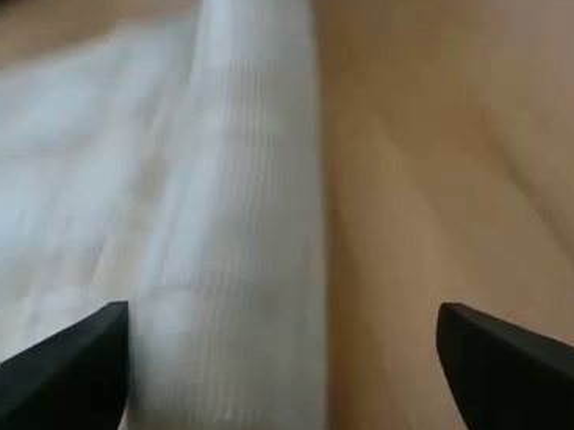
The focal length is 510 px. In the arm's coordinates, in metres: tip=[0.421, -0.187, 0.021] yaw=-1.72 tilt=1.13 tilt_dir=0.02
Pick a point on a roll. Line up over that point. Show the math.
Roll: at (233, 335)
Spot straight below the gripper: (323, 392)
Error right in the image ≈ -0.010 m
Error up in the image ≈ -0.002 m
Image right, in the arm's axes = (cos(yaw), sin(yaw)) = (cos(-1.72), sin(-1.72)) = (-0.149, -0.989)
Image up, in the arm's axes = (-sin(yaw), cos(yaw)) = (0.989, -0.149)
Move = error right * image right + error up * image up = -0.010 * (-0.149, -0.989) + (-0.002) * (0.989, -0.149) = (0.000, 0.010) m
Goal = tip + move = (0.421, -0.187) + (0.000, 0.010) = (0.421, -0.177) m
Distance to move = sqrt(0.000^2 + 0.010^2) = 0.010 m
Lined up before the move (within 0.02 m)? 0.010 < 0.02, so yes
